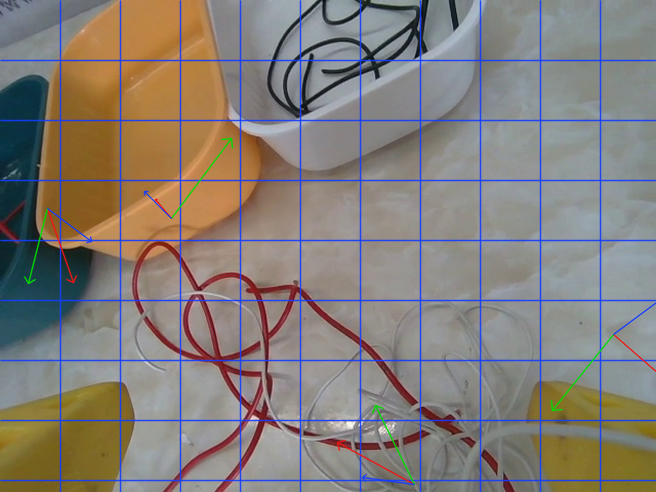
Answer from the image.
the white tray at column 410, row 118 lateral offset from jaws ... 4.9 cm to the right
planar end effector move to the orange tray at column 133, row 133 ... 18.3 cm to the left, 0.7 cm up
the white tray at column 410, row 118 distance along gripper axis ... 18.3 cm
